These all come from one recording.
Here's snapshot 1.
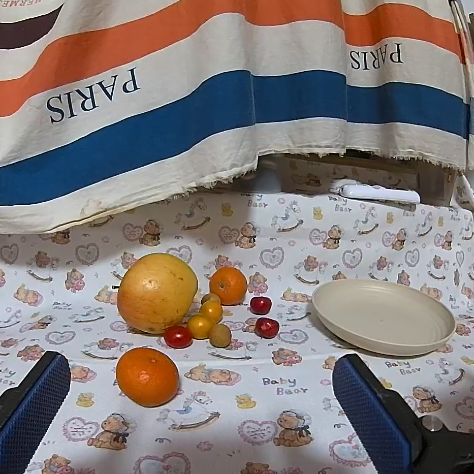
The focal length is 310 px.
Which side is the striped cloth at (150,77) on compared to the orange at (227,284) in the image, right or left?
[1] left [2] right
[1]
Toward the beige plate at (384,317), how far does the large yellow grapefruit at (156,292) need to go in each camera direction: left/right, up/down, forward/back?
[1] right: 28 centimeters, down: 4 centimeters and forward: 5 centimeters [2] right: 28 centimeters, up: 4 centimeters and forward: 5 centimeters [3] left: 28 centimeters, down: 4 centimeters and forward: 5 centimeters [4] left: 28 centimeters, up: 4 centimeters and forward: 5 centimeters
[1]
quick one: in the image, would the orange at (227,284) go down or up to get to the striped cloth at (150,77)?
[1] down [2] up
[2]
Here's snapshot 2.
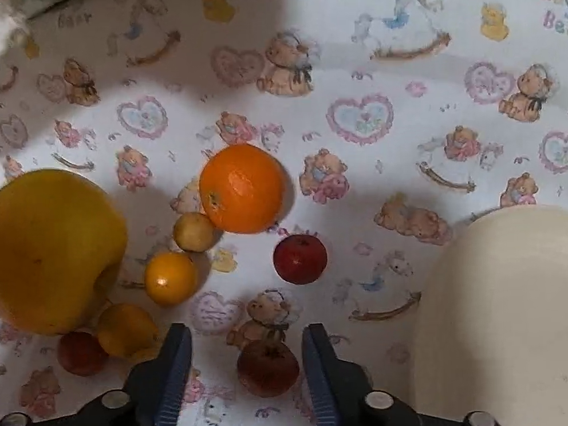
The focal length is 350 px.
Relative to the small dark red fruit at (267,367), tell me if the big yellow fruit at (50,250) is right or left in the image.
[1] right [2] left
[2]
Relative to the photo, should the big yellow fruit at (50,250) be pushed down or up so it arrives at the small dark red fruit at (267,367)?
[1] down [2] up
[1]
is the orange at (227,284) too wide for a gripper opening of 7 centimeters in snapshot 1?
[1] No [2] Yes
[1]
